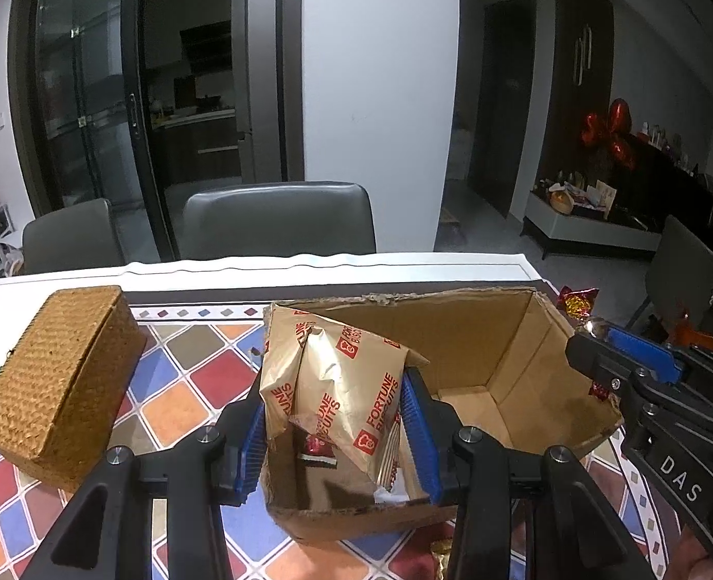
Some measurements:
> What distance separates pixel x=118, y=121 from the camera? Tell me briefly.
99.6 cm.
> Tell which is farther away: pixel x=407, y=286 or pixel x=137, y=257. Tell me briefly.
Pixel x=137, y=257 is further.
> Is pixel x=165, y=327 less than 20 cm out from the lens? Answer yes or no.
No
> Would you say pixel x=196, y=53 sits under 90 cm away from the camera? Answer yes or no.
No
